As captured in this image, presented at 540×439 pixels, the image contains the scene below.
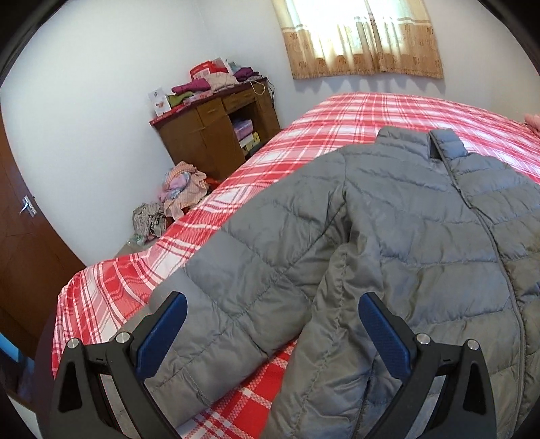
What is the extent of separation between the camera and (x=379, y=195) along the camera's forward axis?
0.610 ft

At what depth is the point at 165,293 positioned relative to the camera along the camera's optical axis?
201 mm

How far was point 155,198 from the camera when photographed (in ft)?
5.302

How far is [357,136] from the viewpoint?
407 millimetres

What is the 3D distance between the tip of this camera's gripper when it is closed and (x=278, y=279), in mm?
57

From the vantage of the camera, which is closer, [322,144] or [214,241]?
[214,241]

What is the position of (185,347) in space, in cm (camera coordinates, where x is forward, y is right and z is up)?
(15.4, -7.7, -10.4)

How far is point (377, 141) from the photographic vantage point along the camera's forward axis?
1.031 feet

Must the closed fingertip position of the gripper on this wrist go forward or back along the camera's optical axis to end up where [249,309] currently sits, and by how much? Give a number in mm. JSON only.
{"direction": "forward", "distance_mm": 42}

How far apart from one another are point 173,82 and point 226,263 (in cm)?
211.9

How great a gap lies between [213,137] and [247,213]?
1.402m

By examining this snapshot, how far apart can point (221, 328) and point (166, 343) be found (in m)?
0.090

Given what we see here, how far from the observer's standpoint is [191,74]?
156.3 cm

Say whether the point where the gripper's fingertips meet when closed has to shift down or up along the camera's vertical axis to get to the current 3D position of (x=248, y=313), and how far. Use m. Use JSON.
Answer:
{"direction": "down", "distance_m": 0.036}

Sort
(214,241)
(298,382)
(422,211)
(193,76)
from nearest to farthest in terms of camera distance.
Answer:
(298,382) < (422,211) < (214,241) < (193,76)

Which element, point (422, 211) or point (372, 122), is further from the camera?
point (372, 122)

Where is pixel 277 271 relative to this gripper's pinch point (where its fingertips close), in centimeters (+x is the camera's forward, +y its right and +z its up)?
(6.1, 0.6, -0.2)

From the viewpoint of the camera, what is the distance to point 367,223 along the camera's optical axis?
0.522 ft

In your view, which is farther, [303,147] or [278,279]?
[303,147]

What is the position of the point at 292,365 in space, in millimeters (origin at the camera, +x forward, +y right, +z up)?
(122, 14, -92)

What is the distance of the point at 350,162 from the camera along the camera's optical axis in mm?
248

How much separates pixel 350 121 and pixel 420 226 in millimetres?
476

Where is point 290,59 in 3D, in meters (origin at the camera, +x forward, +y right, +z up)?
(1.504, 0.180, 1.679)

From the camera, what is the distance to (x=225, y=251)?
22.8cm

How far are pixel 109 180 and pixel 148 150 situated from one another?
429 millimetres

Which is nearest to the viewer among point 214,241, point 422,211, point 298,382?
point 298,382

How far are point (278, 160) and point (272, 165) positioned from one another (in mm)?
23
